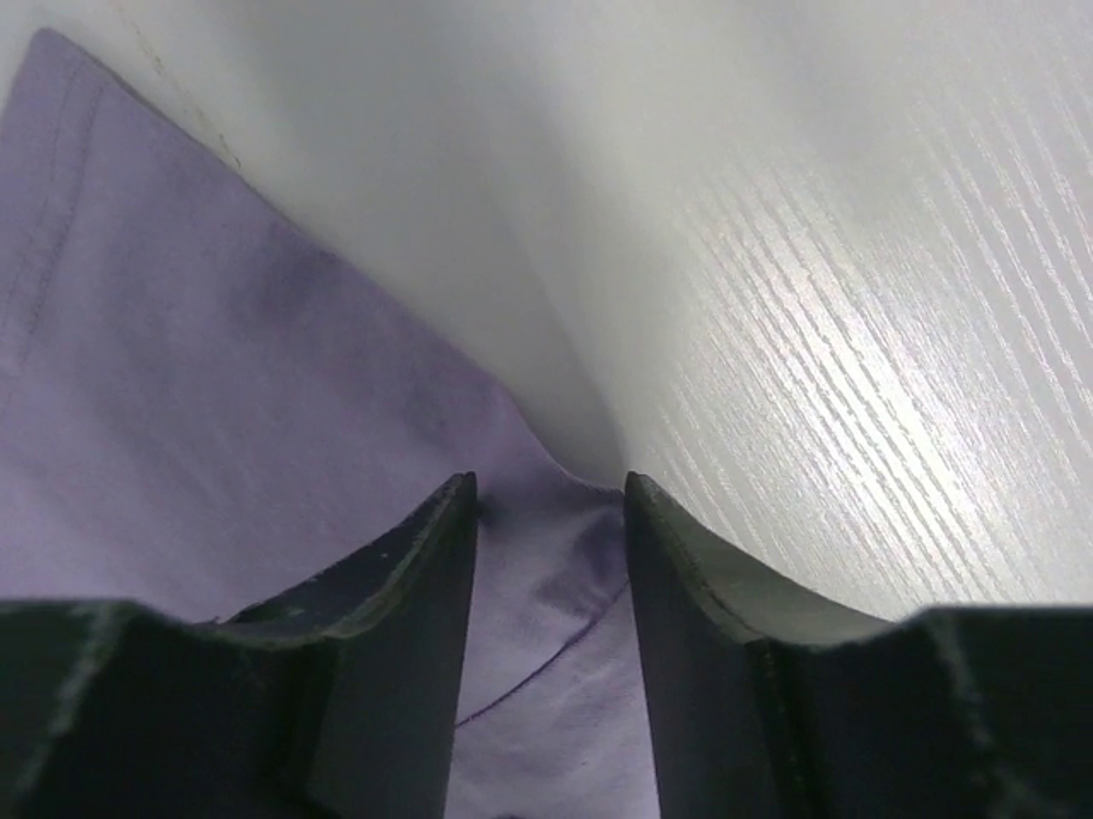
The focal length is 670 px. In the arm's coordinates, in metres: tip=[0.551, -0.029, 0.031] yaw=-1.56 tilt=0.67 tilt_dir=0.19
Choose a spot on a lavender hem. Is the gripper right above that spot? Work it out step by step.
Lavender hem: pixel (547, 563)
Where the gripper would land: (552, 481)
Error right in the image ≈ -0.001 m
Error up in the image ≈ -0.022 m
Image right, in the arm's axes = (cos(yaw), sin(yaw)) = (cos(-1.56), sin(-1.56)) = (0.011, -1.000)
Image up, in the arm's axes = (-sin(yaw), cos(yaw)) = (1.000, 0.011)
Move = error right × image right + error up × image up = -0.001 × (0.011, -1.000) + (-0.022) × (1.000, 0.011) = (-0.022, 0.001) m
Target = tip + move = (0.551, -0.029) + (-0.022, 0.001) = (0.529, -0.028) m
Distance to move = √((-0.022)² + 0.001²) = 0.022 m
Lined up (within 0.02 m)? 0.022 ≥ 0.02, so no
